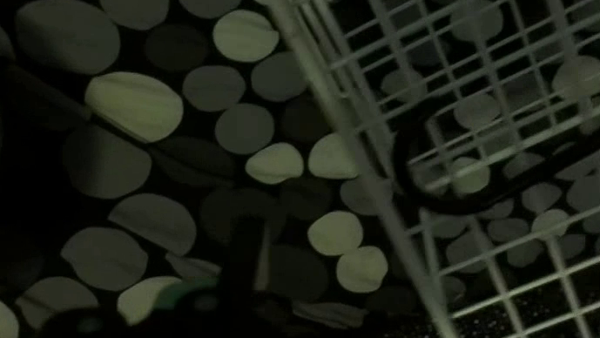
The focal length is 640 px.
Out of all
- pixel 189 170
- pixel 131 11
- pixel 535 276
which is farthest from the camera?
pixel 535 276

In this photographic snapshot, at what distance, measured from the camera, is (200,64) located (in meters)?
0.579

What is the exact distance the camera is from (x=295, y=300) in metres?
0.699

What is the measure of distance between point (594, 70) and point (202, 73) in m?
0.360

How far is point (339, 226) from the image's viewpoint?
26.10 inches

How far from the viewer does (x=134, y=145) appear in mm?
611

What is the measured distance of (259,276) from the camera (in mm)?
132

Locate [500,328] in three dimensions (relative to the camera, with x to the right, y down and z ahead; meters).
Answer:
(0.230, 0.184, 0.725)

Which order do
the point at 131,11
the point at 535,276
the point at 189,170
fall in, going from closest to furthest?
the point at 131,11 → the point at 189,170 → the point at 535,276

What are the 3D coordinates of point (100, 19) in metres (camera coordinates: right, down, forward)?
(-0.171, -0.128, 0.556)

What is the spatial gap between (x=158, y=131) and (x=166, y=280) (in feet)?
0.561

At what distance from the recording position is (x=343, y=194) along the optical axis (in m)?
0.647

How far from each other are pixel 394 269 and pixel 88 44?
1.248 ft

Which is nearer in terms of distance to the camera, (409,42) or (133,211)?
(409,42)

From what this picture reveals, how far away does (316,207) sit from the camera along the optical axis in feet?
2.140

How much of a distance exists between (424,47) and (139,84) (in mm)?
259

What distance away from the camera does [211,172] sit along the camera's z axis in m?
0.630

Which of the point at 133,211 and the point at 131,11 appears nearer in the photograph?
the point at 131,11

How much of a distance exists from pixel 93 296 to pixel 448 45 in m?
0.448

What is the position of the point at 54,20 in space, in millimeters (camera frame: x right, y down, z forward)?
(-210, -127, 556)

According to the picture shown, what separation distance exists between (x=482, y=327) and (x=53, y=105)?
0.514m

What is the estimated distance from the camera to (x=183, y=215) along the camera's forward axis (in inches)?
25.56
